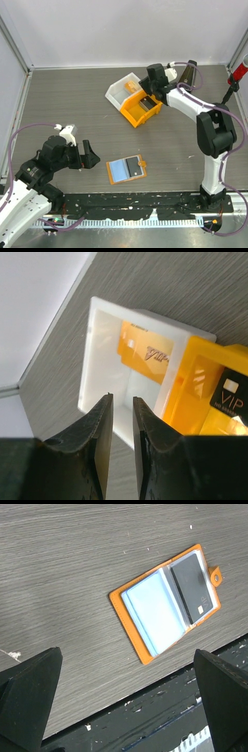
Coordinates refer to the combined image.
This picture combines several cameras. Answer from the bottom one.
Tool tip moves 40 millimetres along its heading. Still short of the holder at (135, 635) afterwards? (Y/N) Y
Which side of the fingers is the holder at (135, 635) on, and how far over? (Unit: mm) Tell me briefly. Close to 9 millimetres right.
